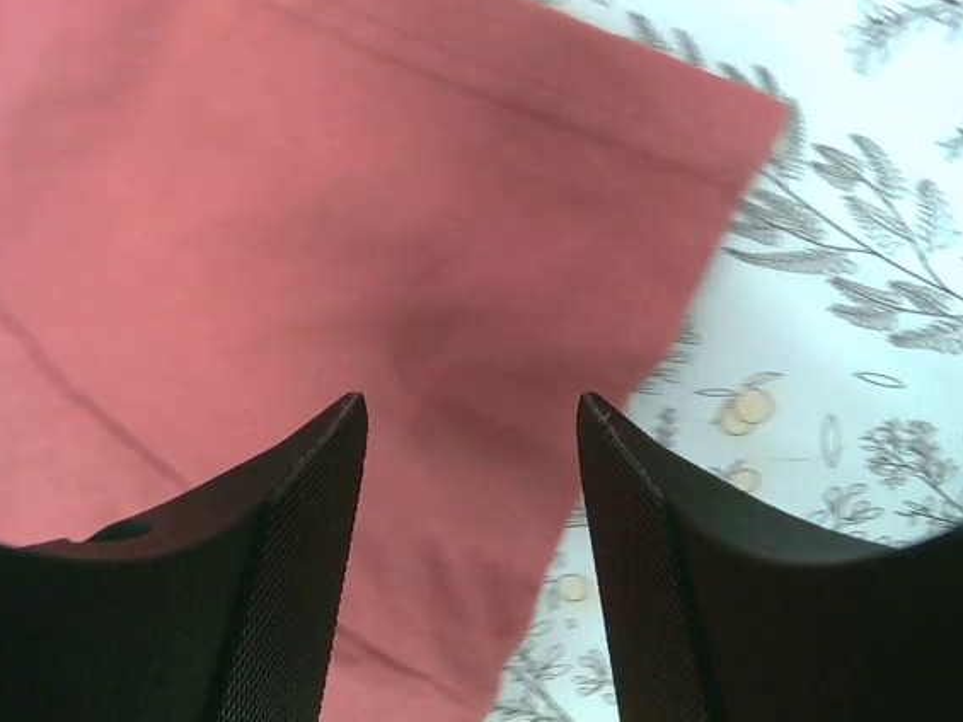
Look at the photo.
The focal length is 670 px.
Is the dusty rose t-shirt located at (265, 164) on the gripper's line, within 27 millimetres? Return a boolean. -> false
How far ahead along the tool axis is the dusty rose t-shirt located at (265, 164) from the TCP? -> About 4.9 centimetres, forward only.
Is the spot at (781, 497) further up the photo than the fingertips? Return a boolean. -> False.
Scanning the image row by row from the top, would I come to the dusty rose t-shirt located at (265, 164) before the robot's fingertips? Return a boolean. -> True.
